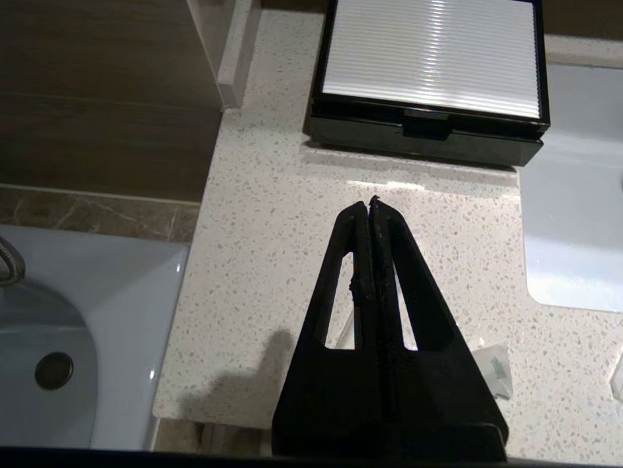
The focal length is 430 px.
Between the spot at pixel (515, 383) and the bathtub at (8, 366), how far is it, in inches? Round it. Just the number. -> 42
Given the bathtub at (8, 366) and the spot at pixel (549, 381), return the one closer to the camera. -> spot at pixel (549, 381)
I need to know which of the spot at pixel (126, 426) and the spot at pixel (515, 383) is farther from the camera. -> spot at pixel (126, 426)
Pick the nearer of the spot at pixel (522, 14) and the spot at pixel (277, 52). -> spot at pixel (522, 14)
Using depth, how far is the spot at pixel (522, 14) from the spot at pixel (126, 426), in inches? Round it. Just the number. -> 26
What's the camera's distance to the spot at pixel (396, 172), in inches? Round it. Just the number. -> 17
